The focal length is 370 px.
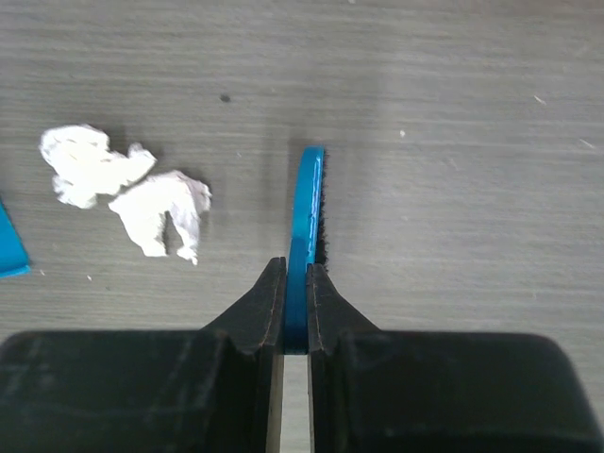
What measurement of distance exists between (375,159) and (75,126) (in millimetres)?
199

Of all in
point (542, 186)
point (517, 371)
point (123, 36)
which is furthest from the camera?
point (542, 186)

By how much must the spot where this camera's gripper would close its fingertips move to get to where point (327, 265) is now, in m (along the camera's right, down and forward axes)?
(0.021, 0.011, 0.122)

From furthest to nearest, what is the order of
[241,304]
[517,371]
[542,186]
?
[542,186] > [241,304] > [517,371]

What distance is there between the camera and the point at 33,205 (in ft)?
0.851

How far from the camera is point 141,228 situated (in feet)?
0.839

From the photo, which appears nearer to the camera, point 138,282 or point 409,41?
point 409,41

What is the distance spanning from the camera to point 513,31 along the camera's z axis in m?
0.239

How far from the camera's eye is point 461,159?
0.256 m

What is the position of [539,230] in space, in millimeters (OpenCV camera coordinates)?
(172, 3, 268)

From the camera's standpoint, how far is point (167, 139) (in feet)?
0.823

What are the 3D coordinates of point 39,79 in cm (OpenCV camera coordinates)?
(-17.5, -9.7, 24.1)

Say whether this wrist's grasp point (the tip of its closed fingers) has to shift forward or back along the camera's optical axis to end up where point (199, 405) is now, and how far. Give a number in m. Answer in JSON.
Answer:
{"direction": "back", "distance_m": 0.111}

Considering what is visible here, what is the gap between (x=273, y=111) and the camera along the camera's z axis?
0.813ft

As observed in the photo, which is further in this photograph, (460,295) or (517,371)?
(460,295)

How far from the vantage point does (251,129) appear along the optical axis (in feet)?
0.821

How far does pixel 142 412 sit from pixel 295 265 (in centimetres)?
10.4

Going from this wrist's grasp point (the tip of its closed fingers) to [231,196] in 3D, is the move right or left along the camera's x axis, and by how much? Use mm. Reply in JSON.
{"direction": "left", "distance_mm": 48}

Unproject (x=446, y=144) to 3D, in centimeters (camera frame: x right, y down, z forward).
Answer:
(9.9, -5.6, 25.4)

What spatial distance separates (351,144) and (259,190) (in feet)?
0.233

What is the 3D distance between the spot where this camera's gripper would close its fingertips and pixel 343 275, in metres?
0.129

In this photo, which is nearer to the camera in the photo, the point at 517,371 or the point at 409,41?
the point at 517,371

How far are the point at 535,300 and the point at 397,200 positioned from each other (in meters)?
0.135

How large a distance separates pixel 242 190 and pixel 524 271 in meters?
0.217

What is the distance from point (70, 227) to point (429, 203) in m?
0.258

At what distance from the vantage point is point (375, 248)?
0.883 feet

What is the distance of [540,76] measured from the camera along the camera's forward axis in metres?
0.245
